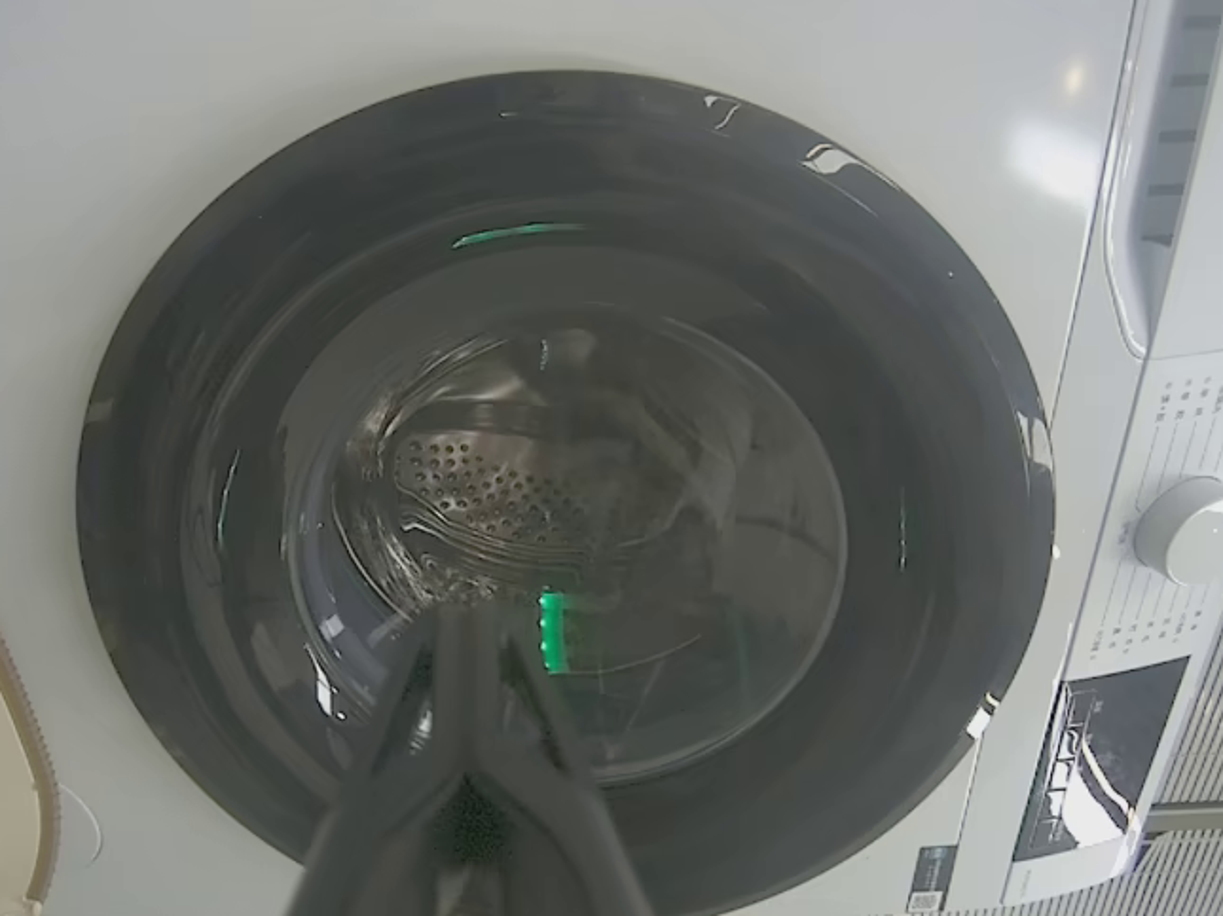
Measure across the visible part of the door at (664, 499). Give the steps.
Real size ≈ 45.5 cm
Endpoints: (89, 403), (1029, 561)
Size in pixels = √((1029 − 89)² + (561 − 403)²) = 953 px
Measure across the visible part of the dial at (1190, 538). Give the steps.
Real size ≈ 5.4 cm
Endpoints: (1170, 579), (1219, 482)
Size in pixels = √((1219 − 1170)² + (579 − 482)²) = 109 px
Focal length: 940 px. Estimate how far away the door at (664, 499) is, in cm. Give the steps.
Depth = focal length × real size / size in pixels = 940 × 45.5 / 953 = 44.9 cm
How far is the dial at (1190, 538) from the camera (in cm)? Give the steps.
Depth = focal length × real size / size in pixels = 940 × 5.4 / 109 = 46.6 cm
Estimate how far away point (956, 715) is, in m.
0.49
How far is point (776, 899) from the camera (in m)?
0.63
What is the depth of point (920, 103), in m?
0.39
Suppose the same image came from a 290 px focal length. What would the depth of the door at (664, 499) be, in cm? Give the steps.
Depth = focal length × real size / size in pixels = 290 × 45.5 / 953 = 13.8 cm
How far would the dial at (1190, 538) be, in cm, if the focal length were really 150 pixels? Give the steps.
Depth = focal length × real size / size in pixels = 150 × 5.4 / 109 = 7.4 cm
